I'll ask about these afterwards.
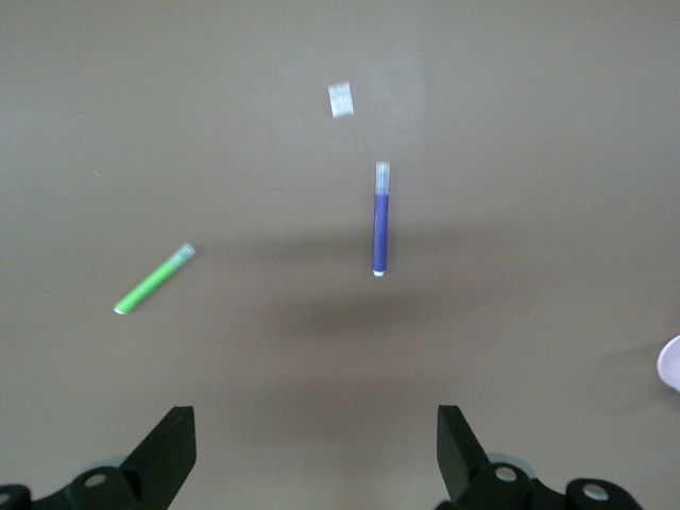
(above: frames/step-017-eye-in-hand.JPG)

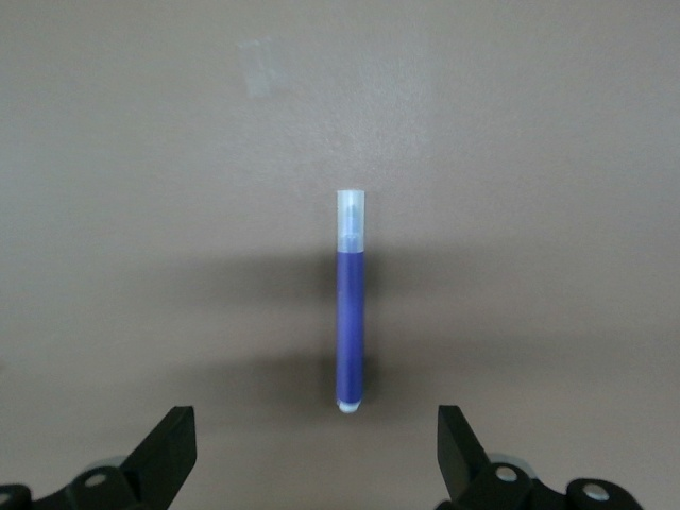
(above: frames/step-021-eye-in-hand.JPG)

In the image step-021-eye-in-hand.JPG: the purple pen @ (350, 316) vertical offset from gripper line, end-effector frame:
up 2.2 cm
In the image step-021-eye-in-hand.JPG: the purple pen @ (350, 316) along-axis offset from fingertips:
8.0 cm
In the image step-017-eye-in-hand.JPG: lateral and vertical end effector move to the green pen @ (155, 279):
left 22.4 cm, then up 0.7 cm
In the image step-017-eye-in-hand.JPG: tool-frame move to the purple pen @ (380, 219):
right 5.4 cm, then up 8.1 cm, then forward 32.6 cm
